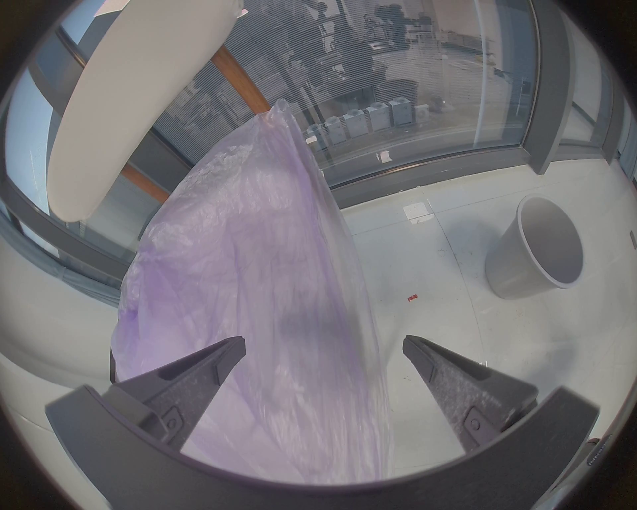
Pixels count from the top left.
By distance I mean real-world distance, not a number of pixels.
The Euclidean distance from pixel (403, 217) to pixel (350, 204) measures 21.1 cm.
The camera sees pixel (433, 288) at a depth of 45.5 cm.
Pixel (350, 204) appears at a camera distance of 65.7 cm.
The camera depth at pixel (449, 287) is 43.5 cm.
In camera coordinates, pixel (450, 341) has a depth of 37.7 cm.
The depth of pixel (403, 217) exceeds that of pixel (424, 299) by 13.2 cm.
Along the camera's viewing axis, pixel (359, 133) is 47.8 cm out.
